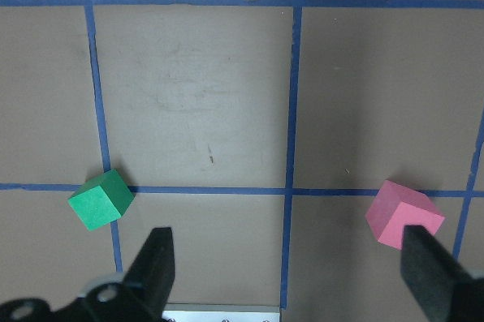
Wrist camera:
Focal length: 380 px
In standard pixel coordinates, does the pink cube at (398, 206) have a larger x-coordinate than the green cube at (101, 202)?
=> yes
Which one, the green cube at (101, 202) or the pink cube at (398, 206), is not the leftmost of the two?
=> the pink cube
